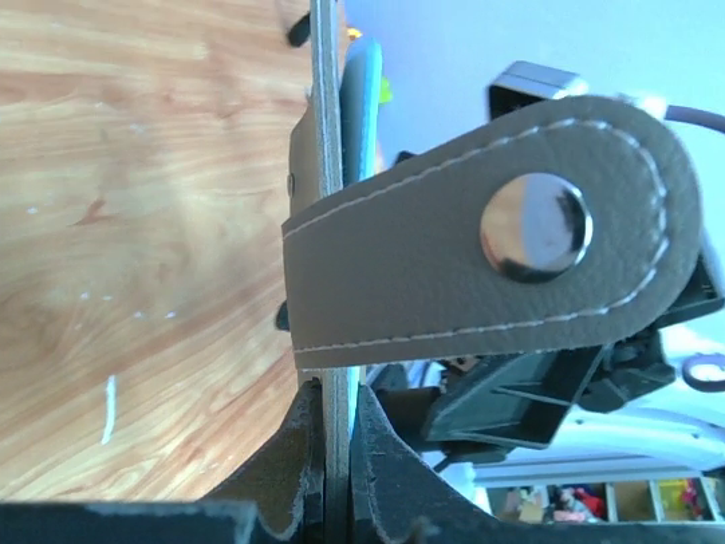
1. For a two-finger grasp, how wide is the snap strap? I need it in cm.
About 2.5 cm.
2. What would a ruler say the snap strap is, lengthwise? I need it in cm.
About 5.1 cm.
